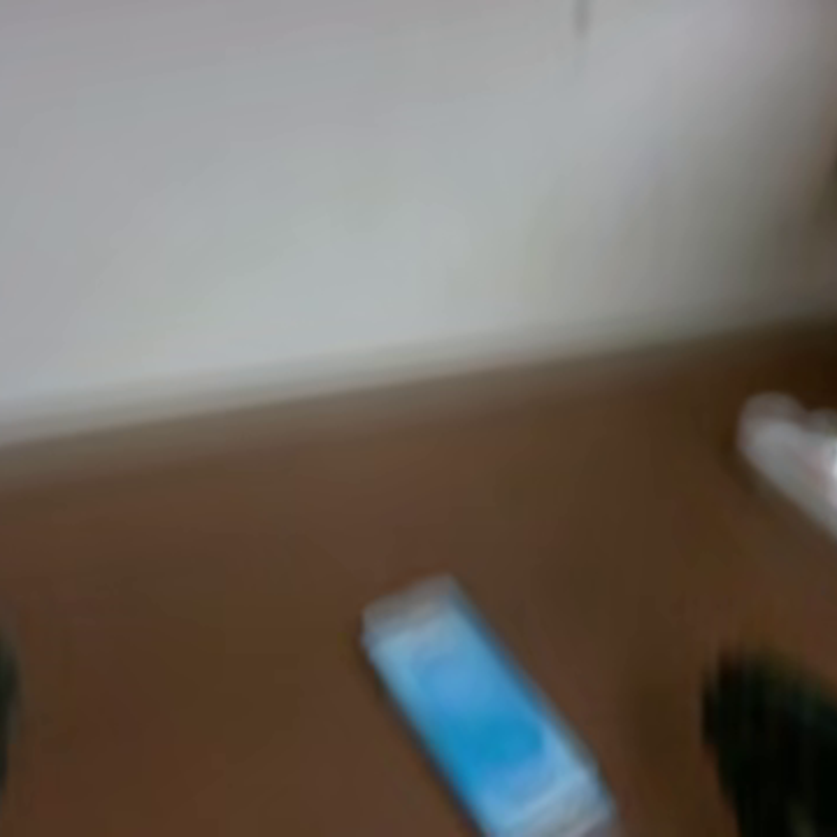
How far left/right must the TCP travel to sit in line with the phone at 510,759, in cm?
right 7.9 centimeters

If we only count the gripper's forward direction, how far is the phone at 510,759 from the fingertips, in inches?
9.3 inches

